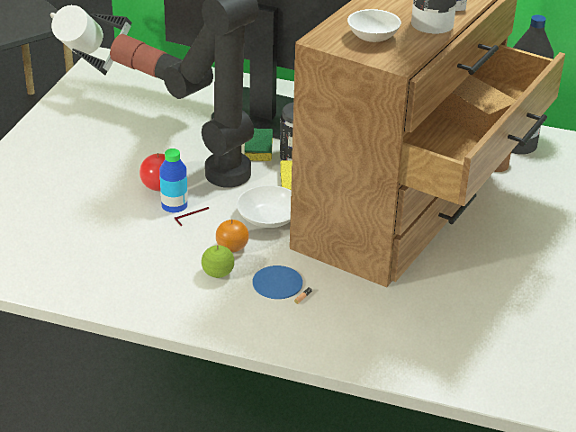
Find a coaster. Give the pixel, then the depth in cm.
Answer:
[277, 282], 214.3 cm

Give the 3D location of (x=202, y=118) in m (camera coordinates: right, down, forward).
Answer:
(-0.198, -0.225, 2.619)

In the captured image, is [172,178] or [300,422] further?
[300,422]

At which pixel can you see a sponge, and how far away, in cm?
[260, 145], 248.1 cm

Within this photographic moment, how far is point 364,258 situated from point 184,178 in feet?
1.357

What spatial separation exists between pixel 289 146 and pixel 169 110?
1.189 ft

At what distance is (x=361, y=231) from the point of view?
82.92 inches

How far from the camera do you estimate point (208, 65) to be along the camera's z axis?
2.381 meters

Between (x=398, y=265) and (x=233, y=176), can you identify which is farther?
(x=233, y=176)

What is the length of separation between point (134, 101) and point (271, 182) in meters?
0.459

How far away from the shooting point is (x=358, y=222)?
2099 millimetres

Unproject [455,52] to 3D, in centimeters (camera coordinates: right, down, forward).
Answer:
(29.6, -28.8, 200.8)

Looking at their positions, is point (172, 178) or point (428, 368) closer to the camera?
point (428, 368)

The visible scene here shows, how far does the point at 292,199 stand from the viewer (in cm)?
216.0

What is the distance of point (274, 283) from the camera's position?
2141 mm

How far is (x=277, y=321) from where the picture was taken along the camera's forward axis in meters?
2.059

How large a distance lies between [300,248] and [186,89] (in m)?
0.481

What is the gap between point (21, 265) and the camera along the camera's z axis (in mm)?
2171

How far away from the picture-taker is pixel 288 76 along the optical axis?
2939 mm
